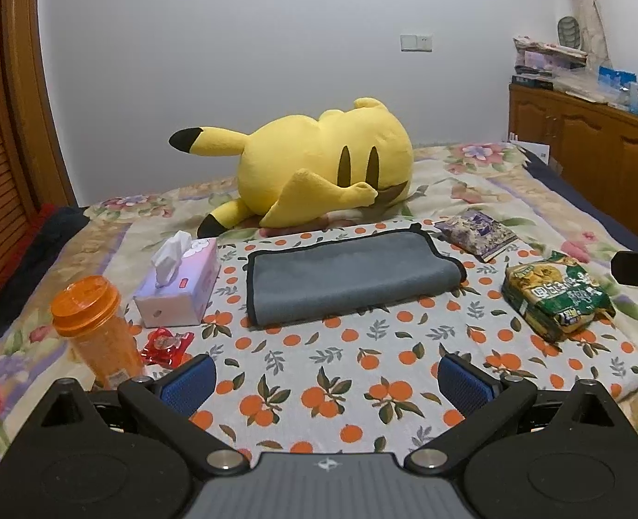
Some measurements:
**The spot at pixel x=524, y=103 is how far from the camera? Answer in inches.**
61.1 inches

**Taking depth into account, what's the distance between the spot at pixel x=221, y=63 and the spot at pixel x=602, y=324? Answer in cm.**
175.8 centimeters

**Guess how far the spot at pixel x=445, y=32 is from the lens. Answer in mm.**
1470 millimeters

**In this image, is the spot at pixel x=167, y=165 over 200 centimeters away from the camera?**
nope

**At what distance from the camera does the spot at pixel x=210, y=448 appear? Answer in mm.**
62 millimeters

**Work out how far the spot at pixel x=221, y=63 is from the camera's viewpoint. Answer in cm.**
145.7 centimeters

